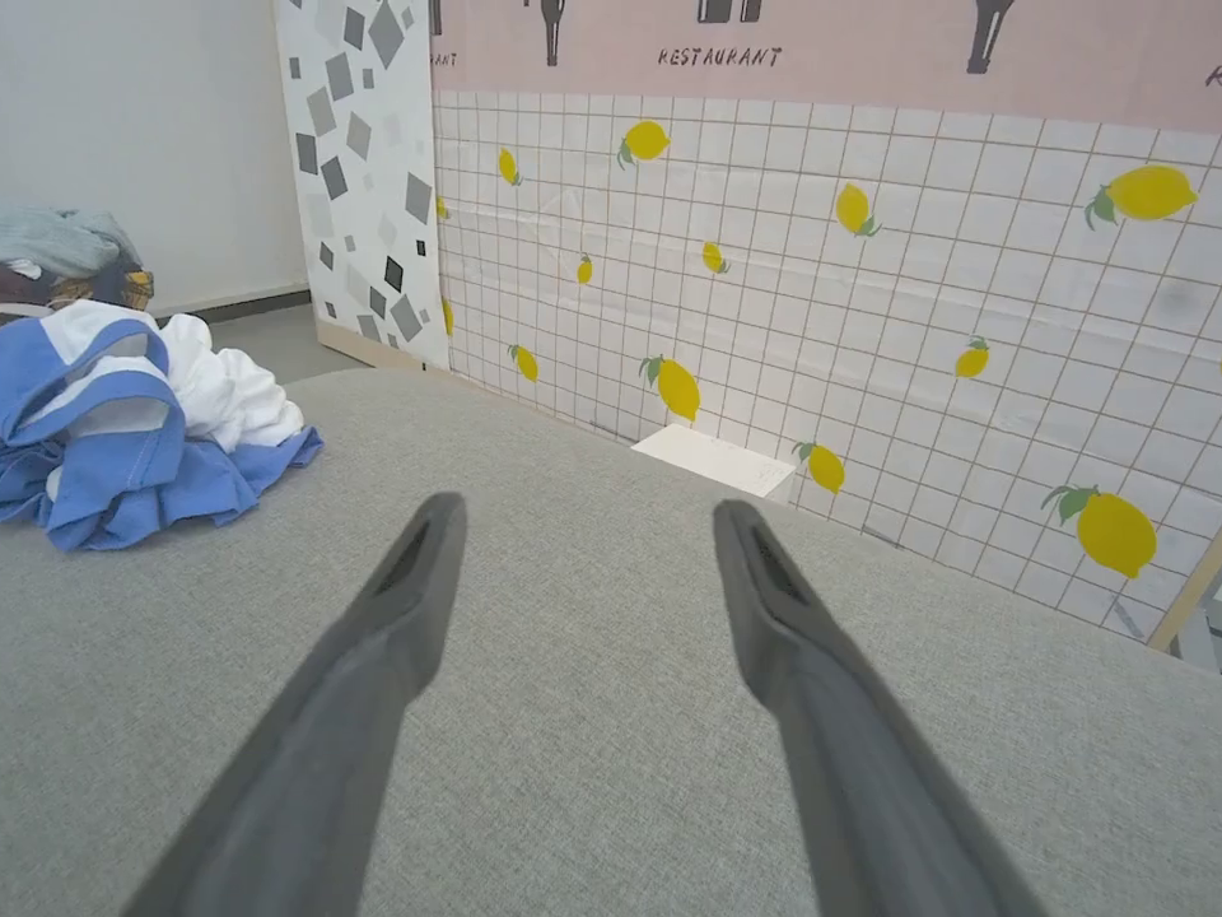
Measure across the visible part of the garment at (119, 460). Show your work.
True span ≈ 12.3 cm
Endpoints: (83, 547), (166, 347)
Apparent span = √((166 - 83)² + (547 - 347)²) = 217 px
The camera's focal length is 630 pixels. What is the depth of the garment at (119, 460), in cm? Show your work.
Depth = focal length · true span / apparent span = 630 · 12.3 / 217 = 35.7 cm
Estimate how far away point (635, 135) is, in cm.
89.1
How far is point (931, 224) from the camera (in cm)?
70.2
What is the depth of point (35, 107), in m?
1.341
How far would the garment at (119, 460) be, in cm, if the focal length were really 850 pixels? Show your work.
Depth = focal length · true span / apparent span = 850 · 12.3 / 217 = 48.2 cm
